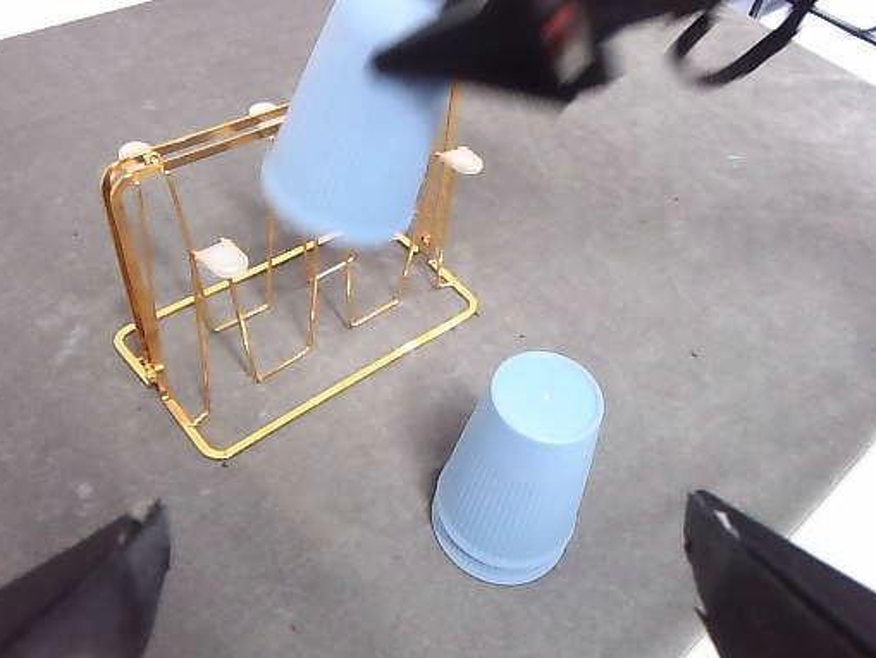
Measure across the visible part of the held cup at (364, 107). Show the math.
Real size ~ 5.9 cm
Edges: (297, 89), (435, 127)
Size in the image = sqrt((435 - 297)**2 + (127 - 89)**2) = 143 px
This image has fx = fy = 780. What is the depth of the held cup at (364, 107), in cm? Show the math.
Distance from the camera = focal length * real size / size in the image = 780 * 5.9 / 143 = 32.2 cm
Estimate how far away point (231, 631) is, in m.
0.417
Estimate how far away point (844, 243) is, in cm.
70.4
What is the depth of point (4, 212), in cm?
60.3
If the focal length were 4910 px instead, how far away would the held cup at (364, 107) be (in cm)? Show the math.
Distance from the camera = focal length * real size / size in the image = 4910 * 5.9 / 143 = 202.6 cm
